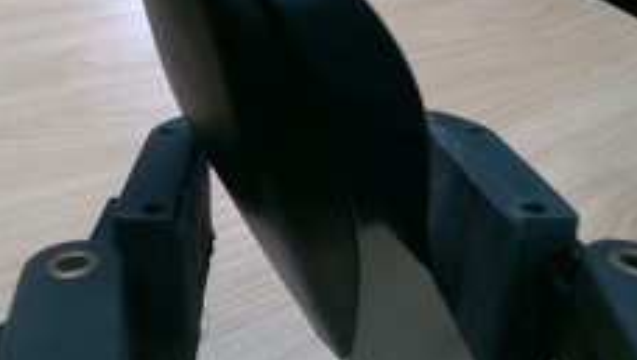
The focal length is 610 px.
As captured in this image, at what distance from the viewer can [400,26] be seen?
0.512m

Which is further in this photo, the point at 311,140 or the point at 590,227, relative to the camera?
the point at 590,227

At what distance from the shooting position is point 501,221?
78 mm

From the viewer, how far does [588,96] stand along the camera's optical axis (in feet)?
1.552

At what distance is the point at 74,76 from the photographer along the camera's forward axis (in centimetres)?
39.3

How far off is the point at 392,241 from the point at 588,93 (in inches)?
17.49

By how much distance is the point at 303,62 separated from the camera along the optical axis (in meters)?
0.069

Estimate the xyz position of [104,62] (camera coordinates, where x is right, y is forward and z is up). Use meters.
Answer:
(-0.151, 0.409, 0.082)

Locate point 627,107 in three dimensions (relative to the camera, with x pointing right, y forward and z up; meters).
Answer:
(0.226, 0.470, 0.055)

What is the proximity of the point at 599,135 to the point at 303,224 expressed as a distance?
0.409 m

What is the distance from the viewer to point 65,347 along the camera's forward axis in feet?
0.181

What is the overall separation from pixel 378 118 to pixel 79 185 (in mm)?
286

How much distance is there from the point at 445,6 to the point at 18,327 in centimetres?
54.1

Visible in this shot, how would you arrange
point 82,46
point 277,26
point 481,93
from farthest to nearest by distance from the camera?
point 481,93, point 82,46, point 277,26

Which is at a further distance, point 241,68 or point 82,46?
point 82,46

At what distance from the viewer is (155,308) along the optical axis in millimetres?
76

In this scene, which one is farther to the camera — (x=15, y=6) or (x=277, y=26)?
(x=15, y=6)

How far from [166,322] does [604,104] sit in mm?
459

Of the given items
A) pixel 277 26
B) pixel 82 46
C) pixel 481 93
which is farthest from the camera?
pixel 481 93

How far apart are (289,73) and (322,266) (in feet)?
0.094

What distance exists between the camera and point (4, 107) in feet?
1.178

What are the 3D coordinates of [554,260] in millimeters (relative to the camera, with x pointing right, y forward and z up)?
(28, 78, -10)

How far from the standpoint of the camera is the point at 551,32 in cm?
54.5
